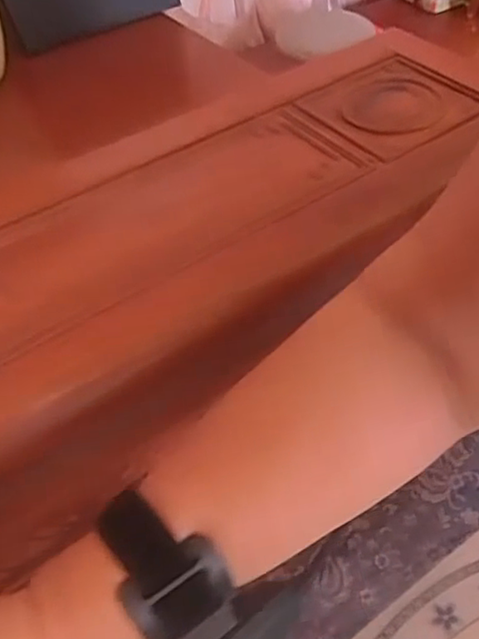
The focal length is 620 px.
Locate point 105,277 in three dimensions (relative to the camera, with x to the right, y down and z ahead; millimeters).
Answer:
(-70, -22, 361)

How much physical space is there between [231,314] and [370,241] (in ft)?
0.34

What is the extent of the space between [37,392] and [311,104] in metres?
0.28

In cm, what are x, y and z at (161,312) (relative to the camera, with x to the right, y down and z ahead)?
(-3.9, -0.3, 34.3)

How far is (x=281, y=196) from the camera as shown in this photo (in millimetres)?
388

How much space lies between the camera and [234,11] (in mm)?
1466

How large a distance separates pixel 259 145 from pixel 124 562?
11.73 inches

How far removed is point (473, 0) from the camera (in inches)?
55.95

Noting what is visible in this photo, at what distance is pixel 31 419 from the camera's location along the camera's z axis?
0.32 m

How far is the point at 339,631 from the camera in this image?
432 mm

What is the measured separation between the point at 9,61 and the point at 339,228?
0.88m

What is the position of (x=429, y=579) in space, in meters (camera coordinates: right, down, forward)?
(0.146, 0.200, 0.444)

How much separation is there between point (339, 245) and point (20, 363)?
0.618 ft

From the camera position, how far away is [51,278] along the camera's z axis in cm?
36.6

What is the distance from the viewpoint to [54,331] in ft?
1.12

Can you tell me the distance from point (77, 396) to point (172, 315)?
63 millimetres

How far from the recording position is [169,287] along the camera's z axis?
352 mm

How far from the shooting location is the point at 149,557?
0.721 ft
